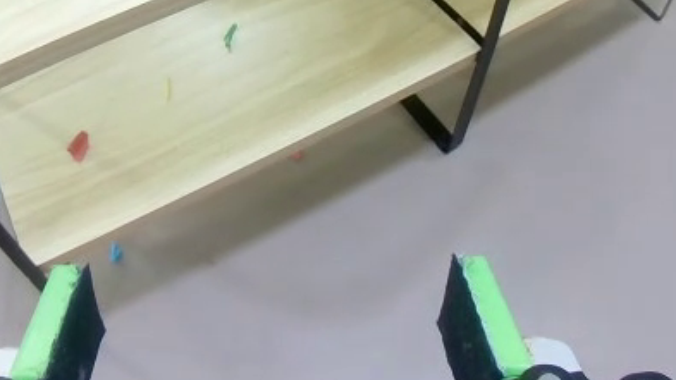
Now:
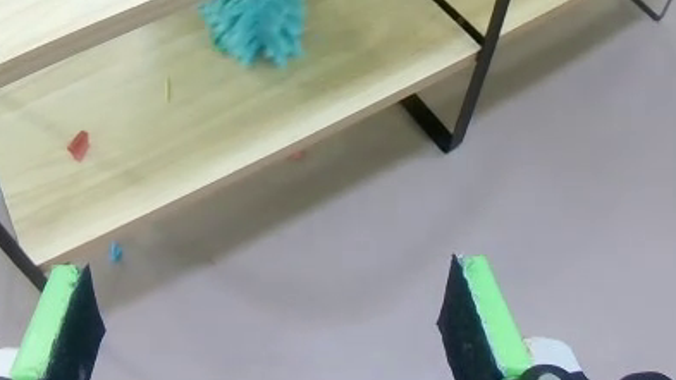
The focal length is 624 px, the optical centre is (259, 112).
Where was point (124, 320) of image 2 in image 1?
[124, 320]
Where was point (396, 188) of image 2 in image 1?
[396, 188]
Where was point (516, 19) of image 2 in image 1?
[516, 20]
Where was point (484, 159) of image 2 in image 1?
[484, 159]
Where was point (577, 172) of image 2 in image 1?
[577, 173]
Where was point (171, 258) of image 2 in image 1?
[171, 259]
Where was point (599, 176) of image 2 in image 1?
[599, 176]
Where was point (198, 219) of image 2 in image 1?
[198, 219]
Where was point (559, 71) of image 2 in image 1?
[559, 71]
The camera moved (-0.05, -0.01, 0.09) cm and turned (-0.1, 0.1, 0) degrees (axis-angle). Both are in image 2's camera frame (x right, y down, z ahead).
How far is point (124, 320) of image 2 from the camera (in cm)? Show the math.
In image 1: (124, 320)
Lens distortion: too large to triangulate
Depth by eye ~ 54.4 cm
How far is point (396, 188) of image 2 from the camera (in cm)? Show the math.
In image 1: (396, 188)
Lens distortion: small
With the camera's turn undone = (396, 188) rotated by (0.1, -0.1, 0) degrees = (395, 187)
Disparity in x = 395 - 396 = -1 px, too small to triangulate
Depth by eye ~ 61.3 cm
